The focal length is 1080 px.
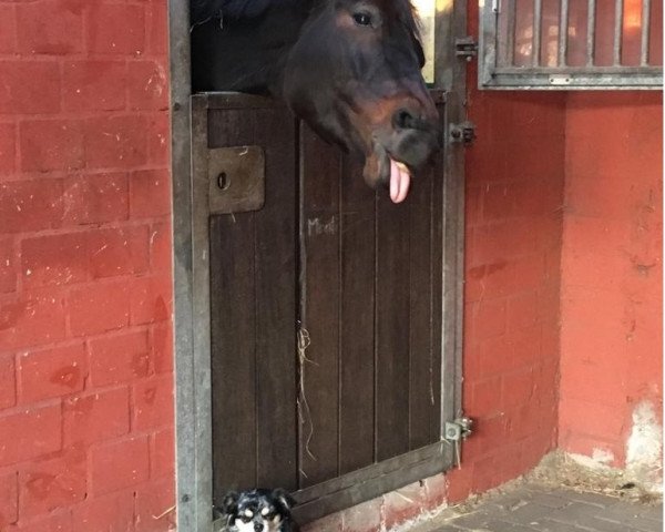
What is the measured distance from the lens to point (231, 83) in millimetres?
3150

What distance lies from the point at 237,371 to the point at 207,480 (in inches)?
13.1

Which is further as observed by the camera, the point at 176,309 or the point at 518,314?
the point at 518,314

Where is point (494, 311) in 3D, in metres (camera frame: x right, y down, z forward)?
(0.63, 0.18, 4.19)

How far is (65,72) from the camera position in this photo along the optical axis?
2.75 meters

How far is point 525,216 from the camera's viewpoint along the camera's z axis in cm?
427

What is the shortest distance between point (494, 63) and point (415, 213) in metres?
0.60

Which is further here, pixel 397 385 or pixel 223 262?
pixel 397 385

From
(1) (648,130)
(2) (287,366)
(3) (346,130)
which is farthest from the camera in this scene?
(1) (648,130)

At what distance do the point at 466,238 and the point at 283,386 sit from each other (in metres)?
0.98

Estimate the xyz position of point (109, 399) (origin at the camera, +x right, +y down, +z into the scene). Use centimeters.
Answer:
(-61, 37, 298)

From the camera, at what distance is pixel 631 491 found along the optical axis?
4.36m

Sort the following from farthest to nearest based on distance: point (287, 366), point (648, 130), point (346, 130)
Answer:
point (648, 130), point (287, 366), point (346, 130)

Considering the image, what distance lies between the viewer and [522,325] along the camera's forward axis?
434cm

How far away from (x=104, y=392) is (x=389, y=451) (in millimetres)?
1220

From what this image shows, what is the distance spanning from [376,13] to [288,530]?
4.85 feet

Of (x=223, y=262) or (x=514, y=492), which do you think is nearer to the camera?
(x=223, y=262)

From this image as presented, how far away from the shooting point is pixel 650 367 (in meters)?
4.32

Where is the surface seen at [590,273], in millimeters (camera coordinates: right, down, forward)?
(1056, 30, 4438)

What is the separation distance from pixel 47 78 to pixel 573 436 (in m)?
2.84

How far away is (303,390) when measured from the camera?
3500 mm

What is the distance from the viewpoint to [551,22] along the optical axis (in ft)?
12.5

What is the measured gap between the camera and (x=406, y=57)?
2.76m
